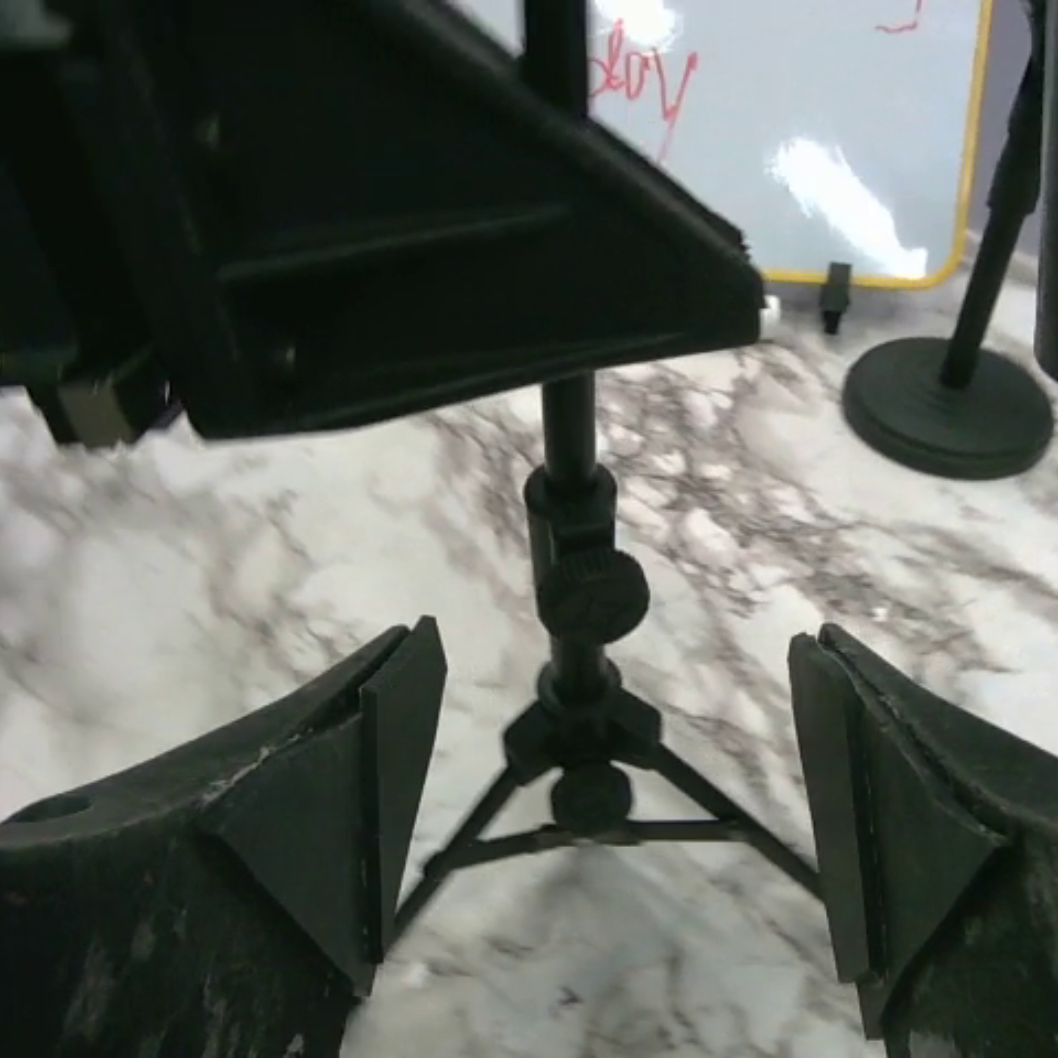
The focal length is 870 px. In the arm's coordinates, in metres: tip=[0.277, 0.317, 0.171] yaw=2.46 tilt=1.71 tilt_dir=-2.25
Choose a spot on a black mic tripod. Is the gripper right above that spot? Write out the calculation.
Black mic tripod: at (587, 726)
Where the gripper would land: (610, 1001)
Gap right in the image ≈ -0.008 m
Gap up in the image ≈ 0.031 m
Image right, in the arm's axes = (cos(yaw), sin(yaw)) = (cos(2.46), sin(2.46)) = (-0.777, 0.630)
Image up, in the arm's axes = (-sin(yaw), cos(yaw)) = (-0.630, -0.777)
Move = gap right × image right + gap up × image up = -0.008 × (-0.777, 0.630) + 0.031 × (-0.630, -0.777) = (-0.013, -0.029) m
Goal = tip + move = (0.277, 0.317) + (-0.013, -0.029) = (0.264, 0.288) m
Distance to move = √((-0.013)² + (-0.029)²) = 0.032 m
Lined up (within 0.02 m)? 0.032 ≥ 0.02, so no
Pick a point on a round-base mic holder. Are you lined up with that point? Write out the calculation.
Round-base mic holder: at (988, 428)
Where the gripper would land: (610, 1001)
Gap right in the image ≈ 0.182 m
Gap up in the image ≈ 0.261 m
Image right, in the arm's axes = (cos(yaw), sin(yaw)) = (cos(2.46), sin(2.46)) = (-0.777, 0.630)
Image up, in the arm's axes = (-sin(yaw), cos(yaw)) = (-0.630, -0.777)
Move = gap right × image right + gap up × image up = 0.182 × (-0.777, 0.630) + 0.261 × (-0.630, -0.777) = (-0.306, -0.088) m
Goal = tip + move = (0.277, 0.317) + (-0.306, -0.088) = (-0.029, 0.229) m
Distance to move = √((-0.306)² + (-0.088)²) = 0.318 m
Lined up (within 0.02 m)? 0.318 ≥ 0.02, so no
